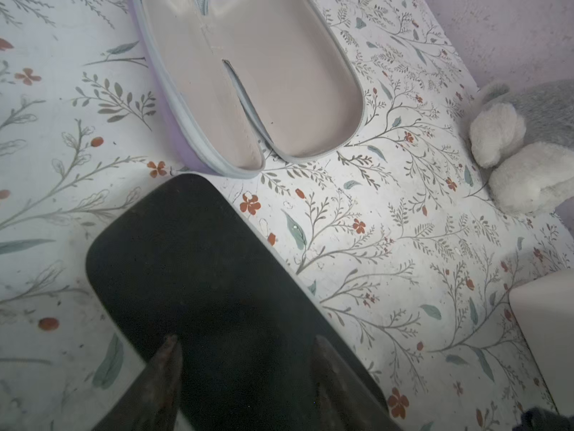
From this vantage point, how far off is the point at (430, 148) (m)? 0.33 m
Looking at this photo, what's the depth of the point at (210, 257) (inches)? 5 in
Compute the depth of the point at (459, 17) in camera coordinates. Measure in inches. 21 in
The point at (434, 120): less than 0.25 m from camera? no
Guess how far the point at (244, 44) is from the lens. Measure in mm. 211 mm
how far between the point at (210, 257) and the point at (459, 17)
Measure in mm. 667 mm
